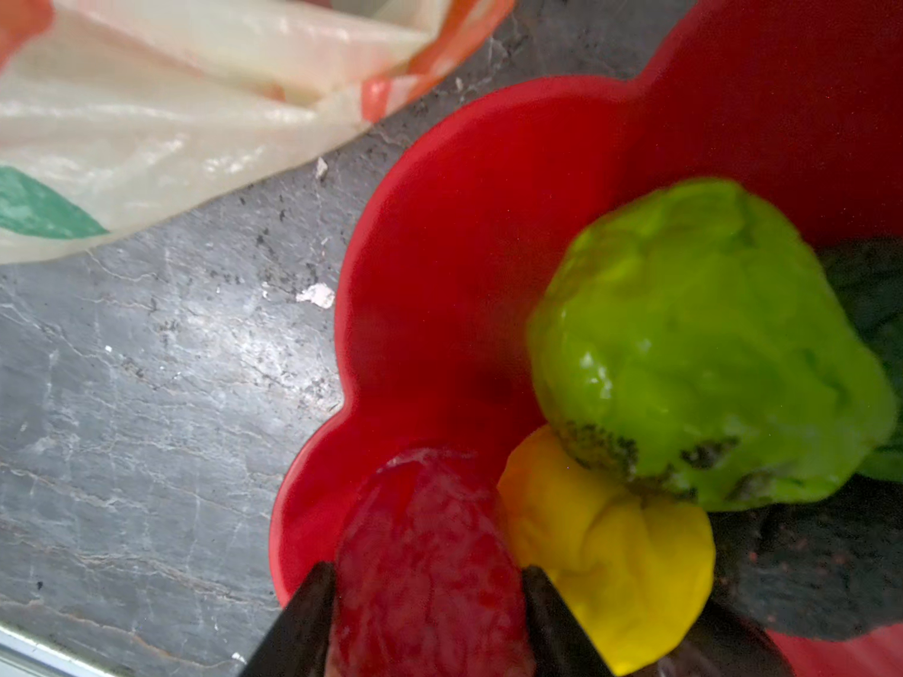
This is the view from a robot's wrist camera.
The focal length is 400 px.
Q: Should someone behind the camera, looking the same way, grab the red flower-shaped plate located at 849,105 with their left or right hand if they want to reach across their body?
A: Left.
Q: To get the yellow knobbly fruit located at 624,549 out of the picture by the longest sideways route, do I slide it right or left?
A: Left.
